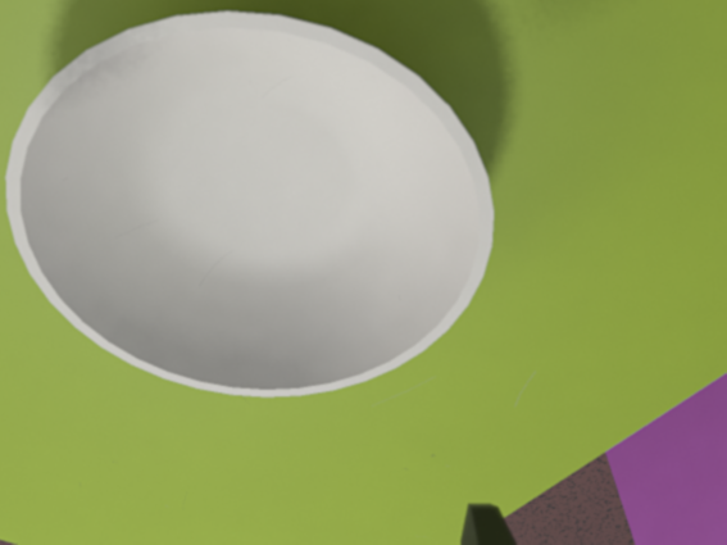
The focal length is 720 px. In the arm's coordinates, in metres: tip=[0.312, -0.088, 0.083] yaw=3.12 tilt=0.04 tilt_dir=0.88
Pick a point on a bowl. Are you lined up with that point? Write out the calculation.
Bowl: at (249, 204)
Where the gripper would land: (262, 180)
Offset right in the image ≈ -0.004 m
Offset up in the image ≈ -0.008 m
Image right, in the arm's axes = (cos(yaw), sin(yaw)) = (cos(3.12), sin(3.12)) = (-1.000, 0.022)
Image up, in the arm's axes = (-sin(yaw), cos(yaw)) = (-0.022, -1.000)
Move = offset right × image right + offset up × image up = -0.004 × (-1.000, 0.022) + (-0.008) × (-0.022, -1.000) = (0.004, 0.008) m
Goal = tip + move = (0.312, -0.088) + (0.004, 0.008) = (0.316, -0.080) m
Distance to move = √(0.004² + 0.008²) = 0.009 m
Lined up (within 0.02 m)? 0.009 < 0.02, so yes
